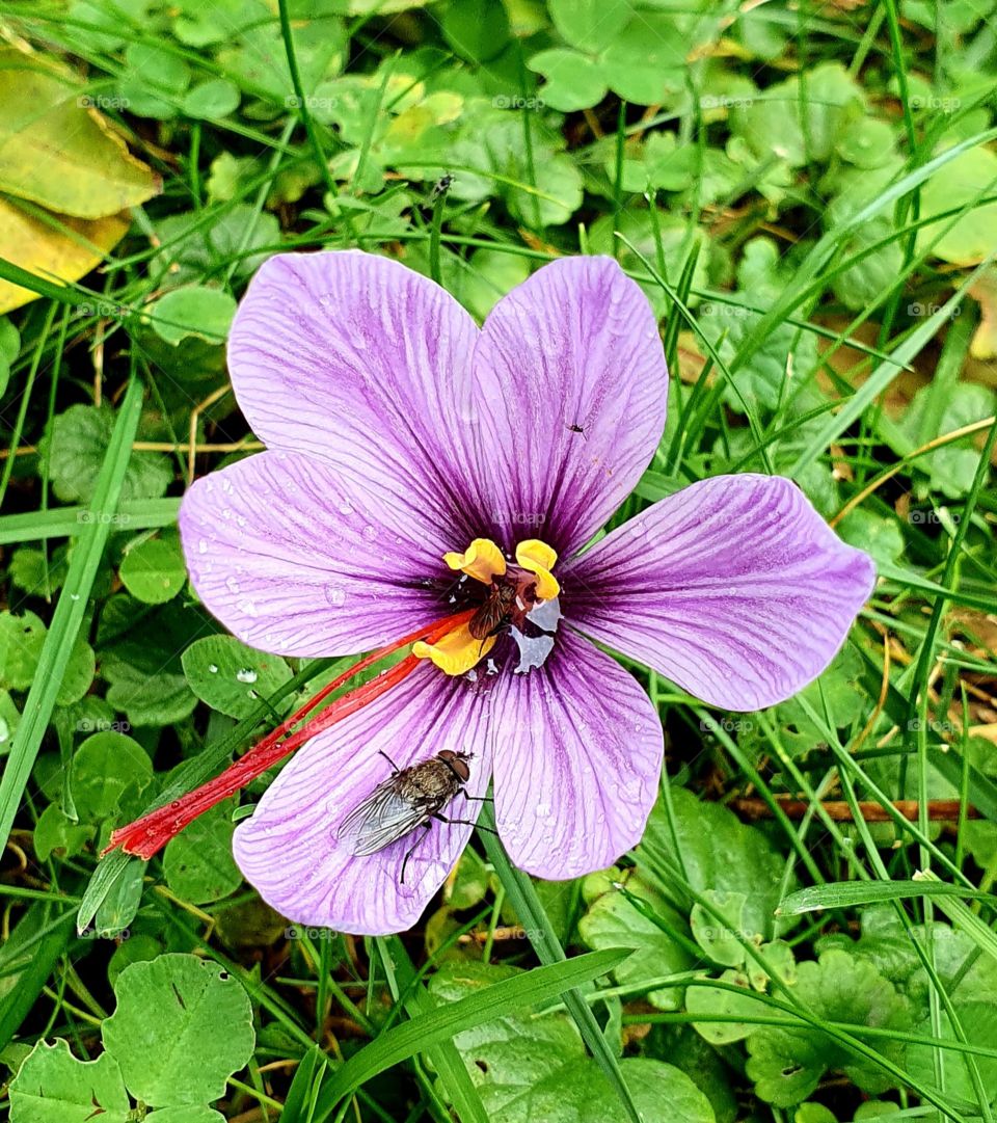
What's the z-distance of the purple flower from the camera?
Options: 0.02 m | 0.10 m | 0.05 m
0.10 m
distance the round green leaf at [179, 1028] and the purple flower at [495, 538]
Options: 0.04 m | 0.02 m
0.04 m
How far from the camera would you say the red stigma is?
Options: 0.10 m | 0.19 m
0.10 m
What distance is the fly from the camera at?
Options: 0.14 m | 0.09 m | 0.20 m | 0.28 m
0.09 m
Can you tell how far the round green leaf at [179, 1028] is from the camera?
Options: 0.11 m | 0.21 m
0.11 m
